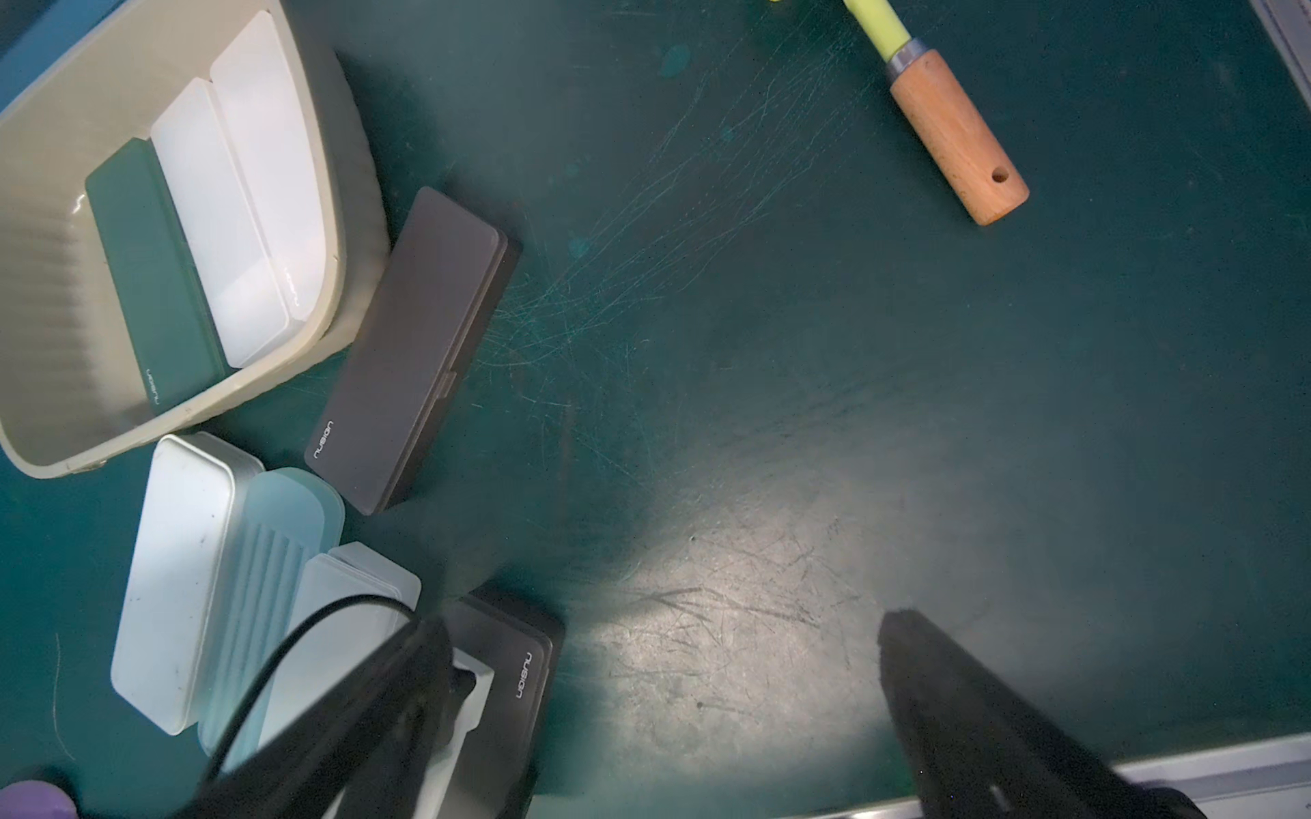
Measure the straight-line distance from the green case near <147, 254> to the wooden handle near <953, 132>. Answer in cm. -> 53.9 centimeters
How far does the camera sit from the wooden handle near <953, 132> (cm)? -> 21.8 centimeters
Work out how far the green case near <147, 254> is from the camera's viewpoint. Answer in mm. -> 345 millimeters
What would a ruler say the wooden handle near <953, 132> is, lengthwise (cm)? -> 8.0 centimeters
